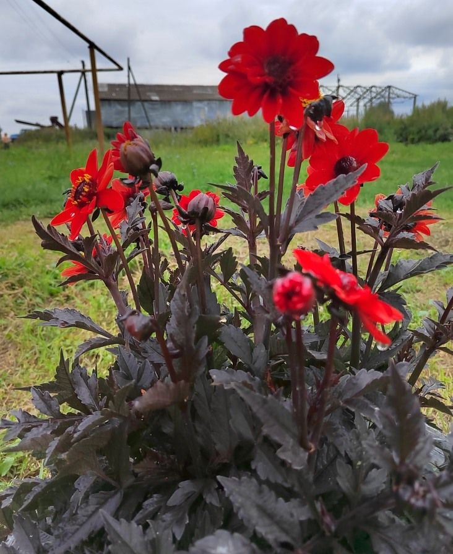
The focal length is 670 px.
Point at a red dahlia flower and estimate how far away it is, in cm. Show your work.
Location: (273, 72)
Edges: (222, 96), (319, 46)
Apparent size = sqrt((319 - 222)**2 + (96 - 46)**2) = 109 px
True size ~ 7.9 cm
Depth = focal length * true size / apparent size = 670 * 7.9 / 109 = 48.6 cm
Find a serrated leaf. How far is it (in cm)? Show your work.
Location: (404, 423)
Edges: (390, 366), (415, 465)
Apparent size = sqrt((415 - 390)**2 + (465 - 366)**2) = 102 px
True size ~ 7.2 cm
Depth = focal length * true size / apparent size = 670 * 7.2 / 102 = 47.3 cm
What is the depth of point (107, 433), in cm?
49.0
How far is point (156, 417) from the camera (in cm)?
49.8
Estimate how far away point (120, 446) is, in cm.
49.1
